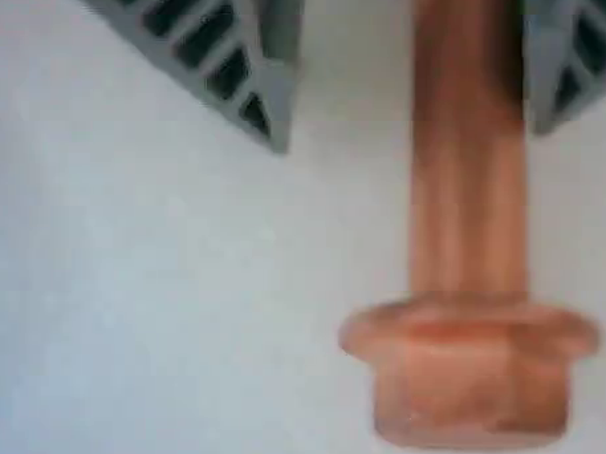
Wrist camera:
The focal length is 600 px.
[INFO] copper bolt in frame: 1
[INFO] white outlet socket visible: 0
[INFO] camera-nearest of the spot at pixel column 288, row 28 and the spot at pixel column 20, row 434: the spot at pixel column 288, row 28
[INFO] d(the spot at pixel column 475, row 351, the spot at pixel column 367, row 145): 4.3 centimeters
